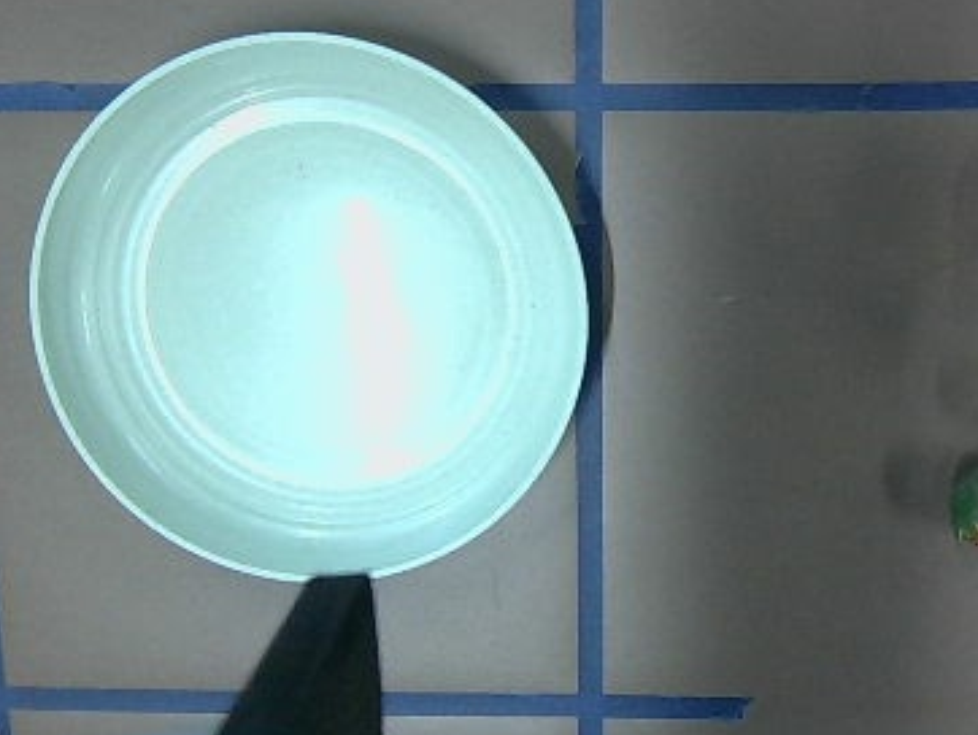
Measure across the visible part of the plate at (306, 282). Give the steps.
Real size: about 19.7 cm
Edges: (31, 305), (584, 305)
Apparent size = 584 - 31 = 553 px
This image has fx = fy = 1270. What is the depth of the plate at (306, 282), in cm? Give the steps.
Distance from the camera = focal length * real size / apparent size = 1270 * 19.7 / 553 = 45.2 cm
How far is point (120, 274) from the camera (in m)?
0.459
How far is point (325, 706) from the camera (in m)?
0.122
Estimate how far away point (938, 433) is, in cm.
47.5
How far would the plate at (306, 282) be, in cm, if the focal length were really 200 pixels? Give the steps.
Distance from the camera = focal length * real size / apparent size = 200 * 19.7 / 553 = 7.1 cm
